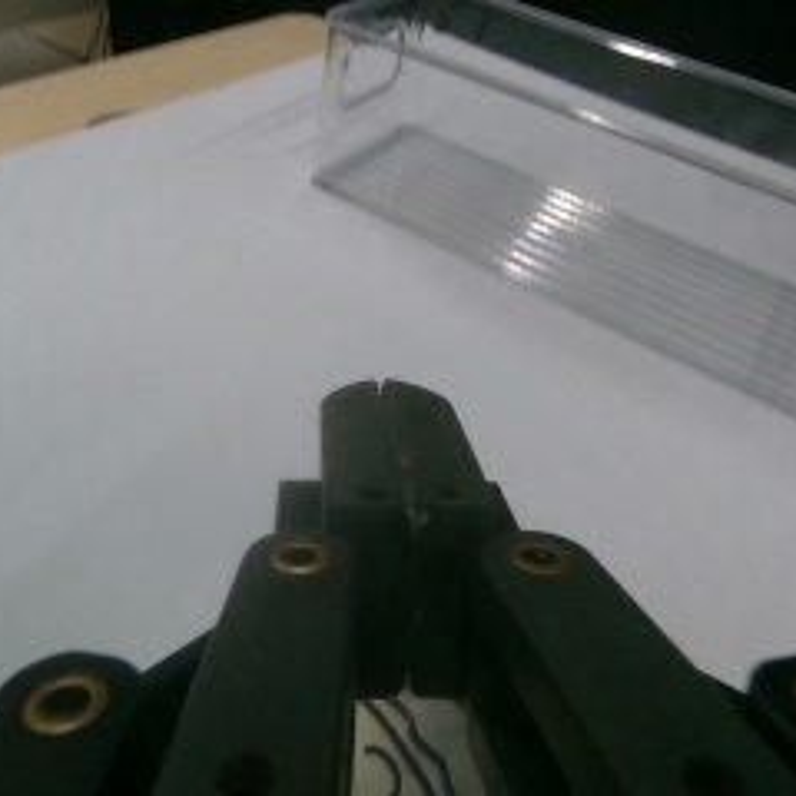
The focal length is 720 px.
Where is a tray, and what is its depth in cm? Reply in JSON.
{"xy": [678, 240], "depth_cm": 33.9}
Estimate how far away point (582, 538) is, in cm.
20.7
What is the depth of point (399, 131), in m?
0.375
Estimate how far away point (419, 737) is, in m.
0.149
